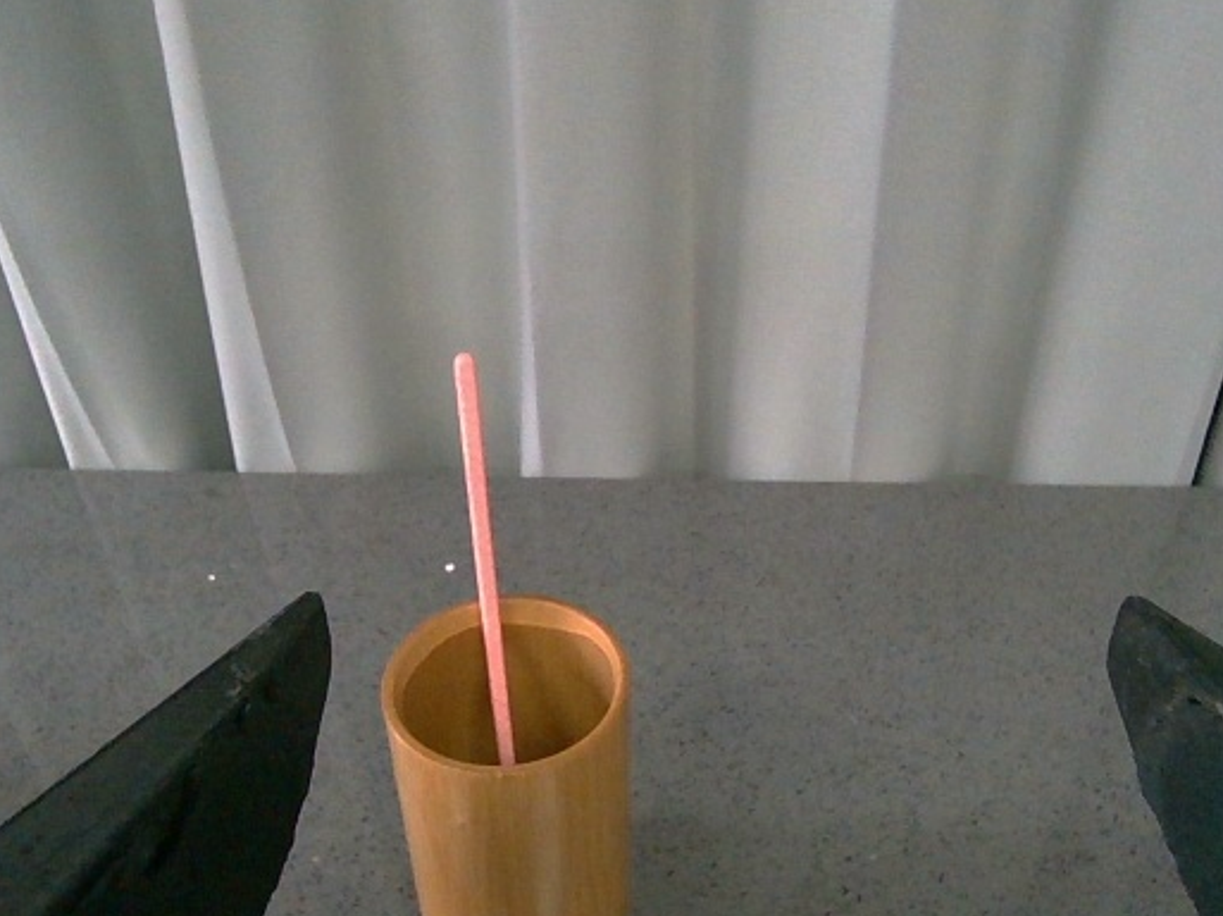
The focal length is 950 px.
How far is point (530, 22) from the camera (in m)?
0.491
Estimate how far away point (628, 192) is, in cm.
54.7
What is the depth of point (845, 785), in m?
0.428
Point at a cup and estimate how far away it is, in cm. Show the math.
Location: (518, 848)
Endpoints: (396, 782), (628, 782)
Apparent size = 628 − 396 = 232 px
Real size ≈ 7.5 cm
Depth = focal length × real size ÷ apparent size = 950 × 7.5 ÷ 232 = 30.7 cm
